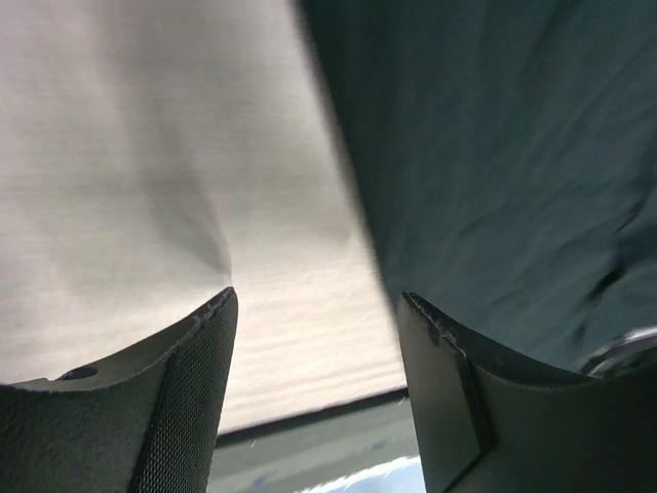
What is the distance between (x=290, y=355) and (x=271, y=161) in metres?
0.111

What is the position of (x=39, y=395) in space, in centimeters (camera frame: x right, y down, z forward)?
(-3.2, 1.6, 4.4)

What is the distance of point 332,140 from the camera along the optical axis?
13.0 centimetres

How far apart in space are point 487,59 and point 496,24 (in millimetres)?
10

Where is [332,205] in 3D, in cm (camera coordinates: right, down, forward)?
(0.1, -1.6, 14.9)

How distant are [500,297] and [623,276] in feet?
0.351

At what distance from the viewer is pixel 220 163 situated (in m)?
0.122

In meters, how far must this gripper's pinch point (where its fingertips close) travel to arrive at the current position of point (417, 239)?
0.054

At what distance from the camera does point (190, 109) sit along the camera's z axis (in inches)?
4.29

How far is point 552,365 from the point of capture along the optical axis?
34.0cm

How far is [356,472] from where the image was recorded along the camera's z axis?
34.5 centimetres

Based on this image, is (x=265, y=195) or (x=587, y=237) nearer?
(x=265, y=195)

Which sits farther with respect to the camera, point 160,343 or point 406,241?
point 406,241

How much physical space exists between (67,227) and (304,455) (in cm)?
23.1

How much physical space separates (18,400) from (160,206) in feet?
0.295

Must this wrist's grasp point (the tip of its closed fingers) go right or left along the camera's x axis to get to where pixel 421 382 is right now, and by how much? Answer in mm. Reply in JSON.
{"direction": "right", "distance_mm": 29}

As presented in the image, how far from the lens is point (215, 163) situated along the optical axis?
0.122m

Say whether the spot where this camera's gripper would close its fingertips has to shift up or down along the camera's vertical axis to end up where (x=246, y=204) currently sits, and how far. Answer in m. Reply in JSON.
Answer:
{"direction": "up", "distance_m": 0.033}

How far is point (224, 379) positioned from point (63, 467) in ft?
0.248

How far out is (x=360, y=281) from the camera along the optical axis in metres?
0.184

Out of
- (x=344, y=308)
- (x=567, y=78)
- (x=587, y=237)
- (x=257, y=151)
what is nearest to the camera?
(x=257, y=151)

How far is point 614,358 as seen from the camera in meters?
0.375

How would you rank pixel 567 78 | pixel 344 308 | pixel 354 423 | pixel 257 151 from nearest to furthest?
pixel 257 151, pixel 567 78, pixel 344 308, pixel 354 423

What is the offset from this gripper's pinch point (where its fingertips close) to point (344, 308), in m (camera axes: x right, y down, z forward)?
(0.010, 0.010, 0.044)

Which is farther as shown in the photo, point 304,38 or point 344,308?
point 344,308

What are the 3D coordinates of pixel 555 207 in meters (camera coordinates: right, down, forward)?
(0.112, -0.020, 0.198)

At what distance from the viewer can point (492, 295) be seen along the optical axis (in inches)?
9.17
